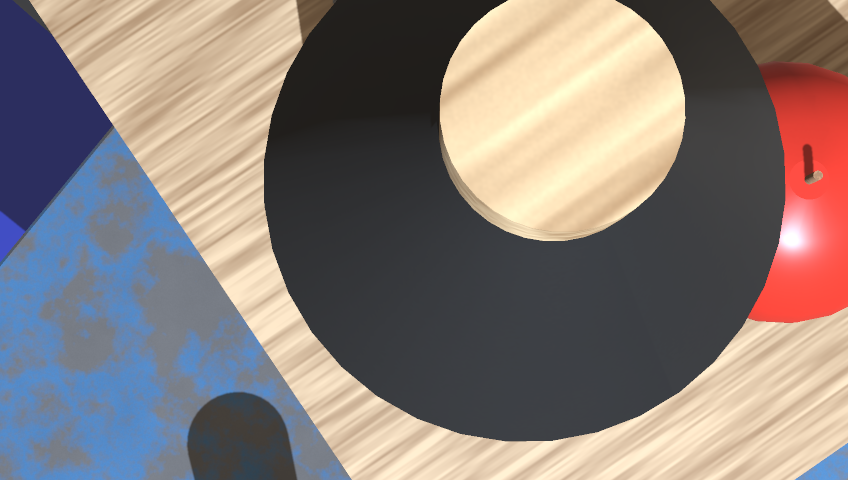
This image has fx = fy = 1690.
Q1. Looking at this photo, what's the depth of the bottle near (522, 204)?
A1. 20.5 centimetres.

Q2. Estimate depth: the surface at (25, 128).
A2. 168.0 centimetres.

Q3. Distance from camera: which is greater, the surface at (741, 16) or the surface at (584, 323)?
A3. The surface at (741, 16).

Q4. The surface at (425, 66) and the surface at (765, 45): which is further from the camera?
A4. The surface at (765, 45).

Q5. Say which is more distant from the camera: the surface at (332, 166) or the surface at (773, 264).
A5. The surface at (773, 264).

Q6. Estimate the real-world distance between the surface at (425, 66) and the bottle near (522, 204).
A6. 4.2 centimetres.

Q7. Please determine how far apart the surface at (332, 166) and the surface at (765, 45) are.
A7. 29.1 centimetres.

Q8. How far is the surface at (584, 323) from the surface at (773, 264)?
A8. 21.7 centimetres.

